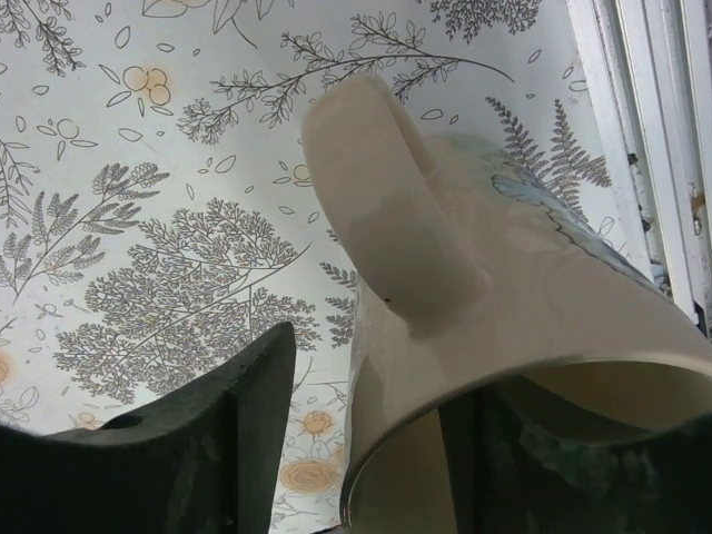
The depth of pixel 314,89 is 188 mm.
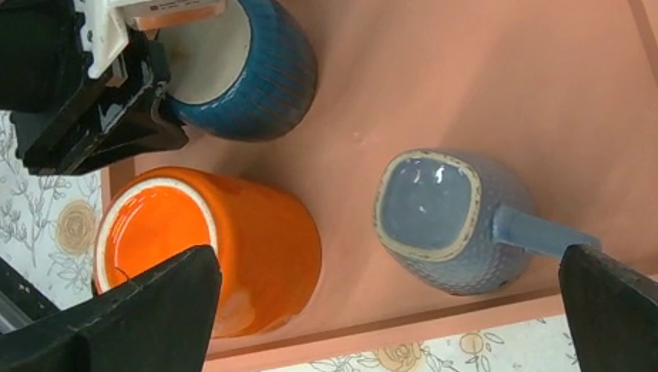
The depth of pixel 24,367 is 80 mm.
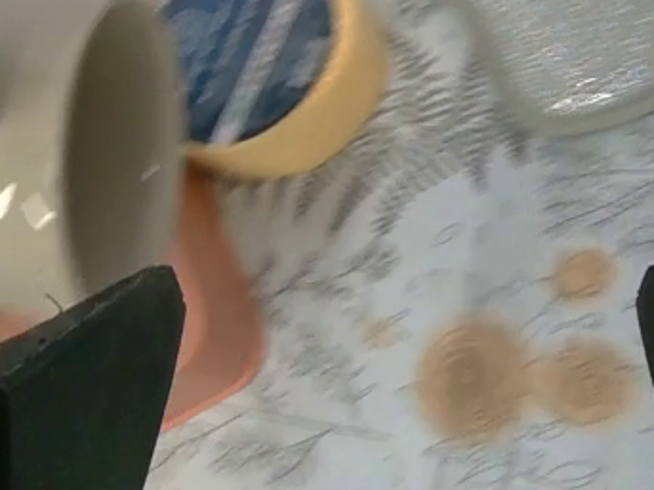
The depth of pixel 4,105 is 189 mm.
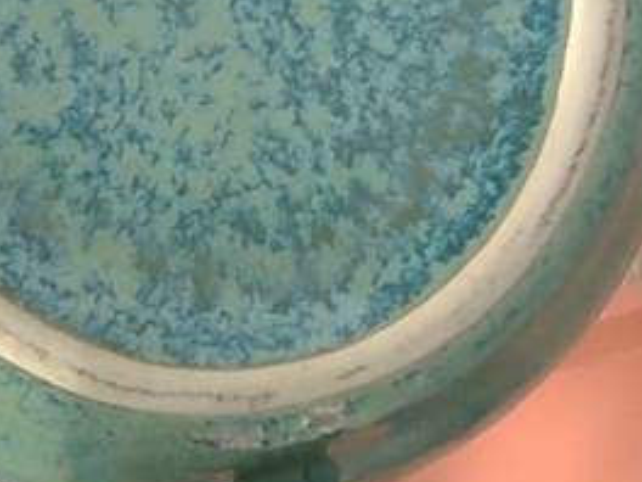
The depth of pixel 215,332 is 93 mm.
